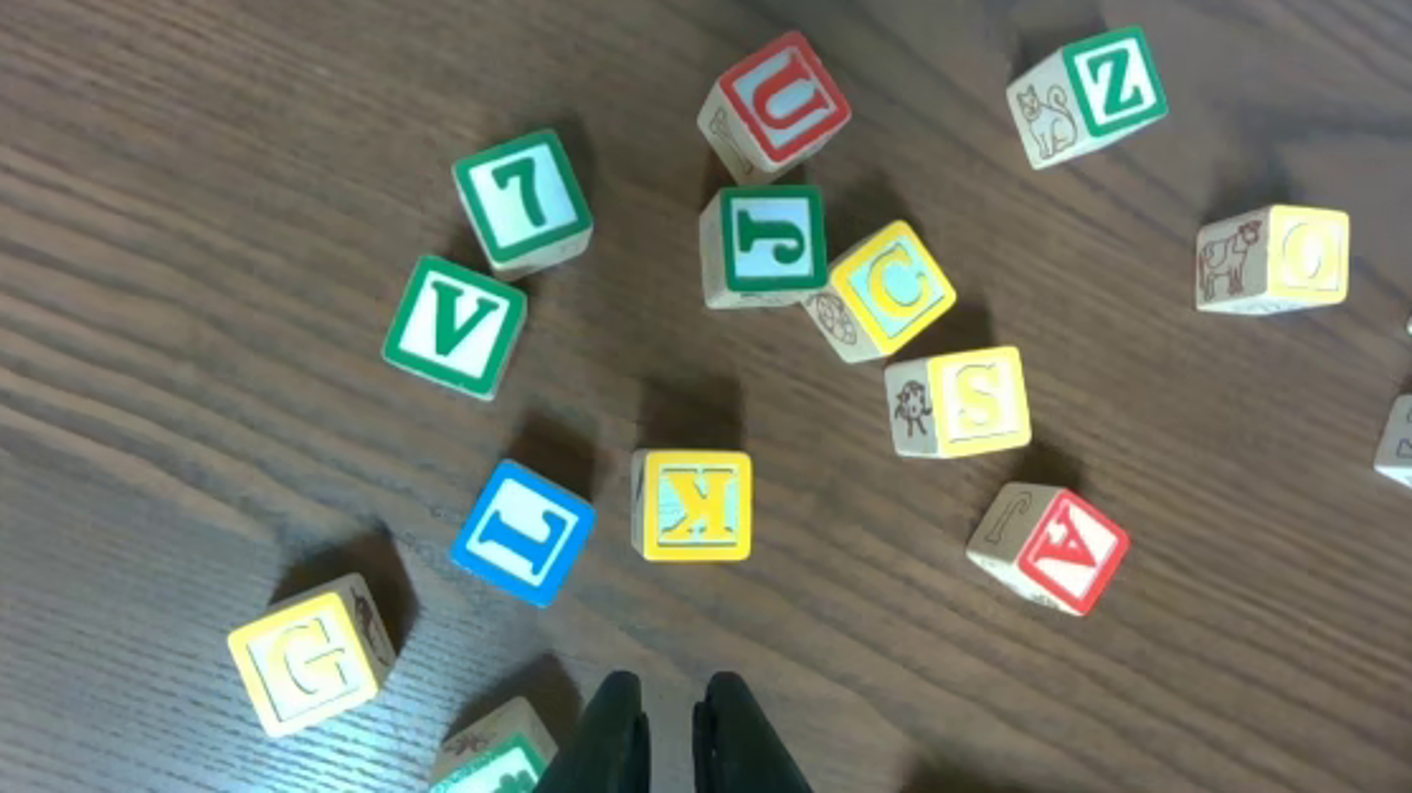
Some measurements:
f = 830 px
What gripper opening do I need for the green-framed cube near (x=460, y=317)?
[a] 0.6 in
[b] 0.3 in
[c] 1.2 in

[c] 1.2 in

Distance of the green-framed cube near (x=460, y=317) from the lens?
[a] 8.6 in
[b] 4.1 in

[a] 8.6 in

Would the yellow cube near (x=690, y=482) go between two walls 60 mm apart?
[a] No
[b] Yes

[b] Yes

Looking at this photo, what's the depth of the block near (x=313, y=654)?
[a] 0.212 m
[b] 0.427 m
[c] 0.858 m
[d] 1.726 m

[a] 0.212 m

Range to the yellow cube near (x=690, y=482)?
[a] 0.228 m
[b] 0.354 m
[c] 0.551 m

[a] 0.228 m

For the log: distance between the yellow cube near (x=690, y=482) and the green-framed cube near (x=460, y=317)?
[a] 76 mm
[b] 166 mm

[a] 76 mm

